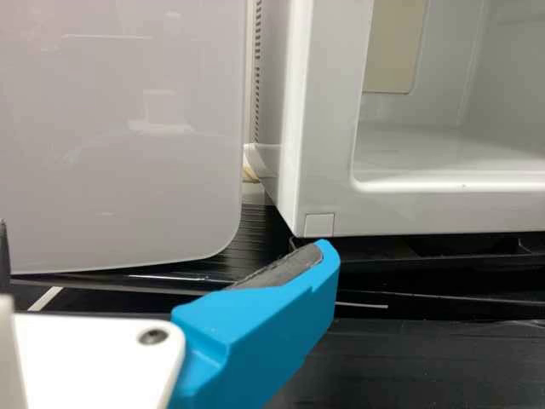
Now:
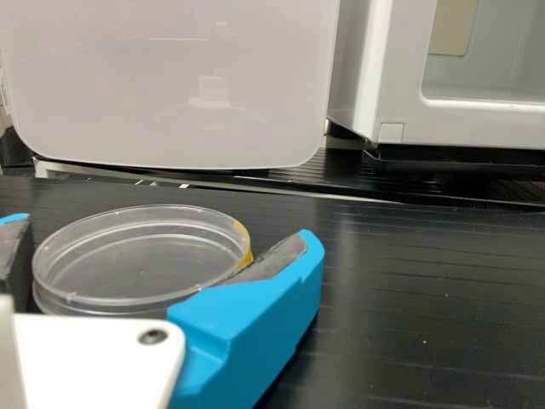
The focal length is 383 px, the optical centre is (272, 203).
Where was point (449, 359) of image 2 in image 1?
out of view
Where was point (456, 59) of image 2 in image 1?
[400, 97]
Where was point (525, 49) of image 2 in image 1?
[474, 85]
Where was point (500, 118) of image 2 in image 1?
[449, 202]
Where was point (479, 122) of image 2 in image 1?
[424, 208]
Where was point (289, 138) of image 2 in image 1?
[196, 225]
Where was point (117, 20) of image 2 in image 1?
out of view
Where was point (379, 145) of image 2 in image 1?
[306, 239]
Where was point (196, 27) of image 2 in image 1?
[52, 97]
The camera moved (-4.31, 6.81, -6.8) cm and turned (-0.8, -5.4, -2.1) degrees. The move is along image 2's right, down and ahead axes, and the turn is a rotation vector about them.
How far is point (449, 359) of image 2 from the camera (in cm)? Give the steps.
Same point in image 1: out of view, so can't triangulate
Estimated depth ~ 14.8 cm
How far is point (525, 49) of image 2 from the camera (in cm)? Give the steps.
Same point in image 1: (474, 85)
Lens distortion: small
With the camera's turn undone = (474, 85) rotated by (0.8, 5.4, 2.1) degrees = (528, 81)
Shift in y = 81 - 49 = 32 px
Pixels from centre = 81 - 203 = -122 px
Depth = (focal length * move down - pixels from centre * move ahead) / shift = (383 * 6.81 - (-122) * (-6.8)) / 32 = (2608.23 - 829.6) / 32 = 1778.63 / 32 = 55.6 cm
